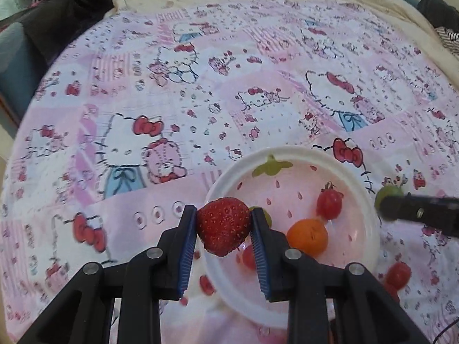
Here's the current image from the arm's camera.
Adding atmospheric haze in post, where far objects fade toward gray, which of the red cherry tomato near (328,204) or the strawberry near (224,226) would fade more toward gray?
the red cherry tomato
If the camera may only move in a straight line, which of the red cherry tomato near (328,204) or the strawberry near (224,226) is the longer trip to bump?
the red cherry tomato
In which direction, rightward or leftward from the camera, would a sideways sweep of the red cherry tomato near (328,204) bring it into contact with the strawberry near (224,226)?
leftward
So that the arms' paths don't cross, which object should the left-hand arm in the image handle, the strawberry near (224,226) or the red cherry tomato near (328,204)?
the strawberry
